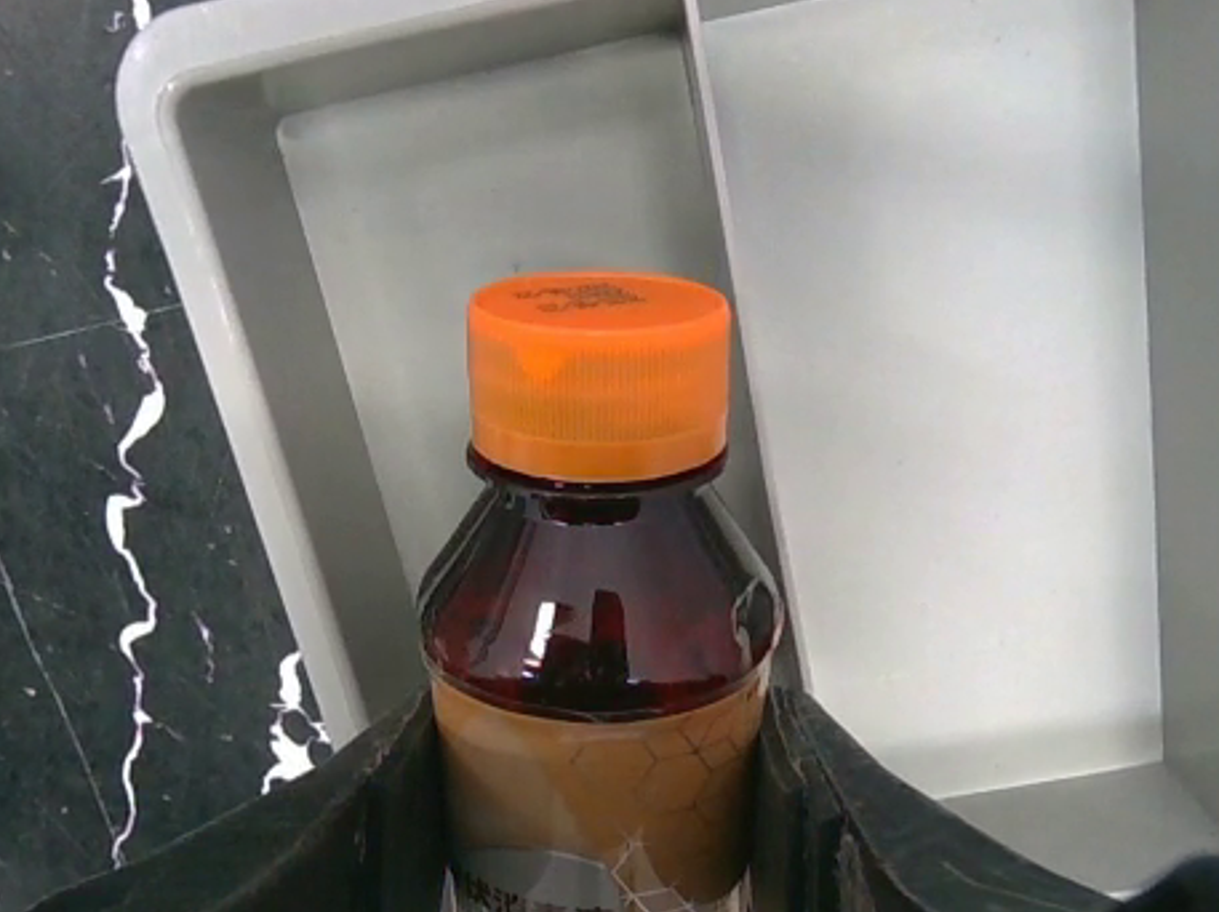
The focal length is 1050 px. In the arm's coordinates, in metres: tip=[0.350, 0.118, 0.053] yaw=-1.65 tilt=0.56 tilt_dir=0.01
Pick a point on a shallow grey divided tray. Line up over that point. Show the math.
Shallow grey divided tray: pixel (985, 177)
Spot straight below the gripper: (606, 703)
Error right in the picture ≈ 0.055 m
Error up in the picture ≈ 0.073 m
Picture right, in the arm's axes = (cos(yaw), sin(yaw)) = (cos(-1.65), sin(-1.65)) = (-0.079, -0.997)
Picture up, in the arm's axes = (-sin(yaw), cos(yaw)) = (0.997, -0.079)
Move = error right × picture right + error up × picture up = 0.055 × (-0.079, -0.997) + 0.073 × (0.997, -0.079) = (0.068, -0.061) m
New position = tip + move = (0.350, 0.118) + (0.068, -0.061) = (0.418, 0.057) m
Distance to move = √(0.068² + (-0.061)²) = 0.091 m
Already lined up (within 0.02 m)? 0.091 ≥ 0.02, so no
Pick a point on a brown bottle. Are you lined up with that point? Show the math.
Brown bottle: pixel (598, 601)
Spot straight below the gripper: (606, 703)
Error right in the picture ≈ 0.002 m
Error up in the picture ≈ 0.026 m
Picture right, in the arm's axes = (cos(yaw), sin(yaw)) = (cos(-1.65), sin(-1.65)) = (-0.079, -0.997)
Picture up, in the arm's axes = (-sin(yaw), cos(yaw)) = (0.997, -0.079)
Move = error right × picture right + error up × picture up = 0.002 × (-0.079, -0.997) + 0.026 × (0.997, -0.079) = (0.026, -0.004) m
New position = tip + move = (0.350, 0.118) + (0.026, -0.004) = (0.376, 0.114) m
Distance to move = √(0.026² + (-0.004)²) = 0.026 m
Lined up (within 0.02 m)? 0.026 ≥ 0.02, so no
